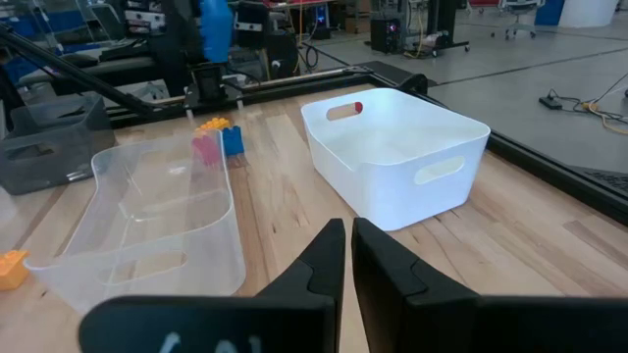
Robot, how far up or down in your own frame do you need to shift to line up with the yellow block at (14, 273)?
Options: 0.13 meters up | 0.13 meters down
0.13 meters down
I want to know how far the blue block at (232, 133) is from the camera.
Options: 0.88 meters | 0.51 meters
0.51 meters
Figure out whether the blue block at (232, 133) lies left or right of the hand.
Options: right | left
left
Left or right: which way must the jaws travel to line up with the yellow block at (14, 273)?
Options: left | right
left
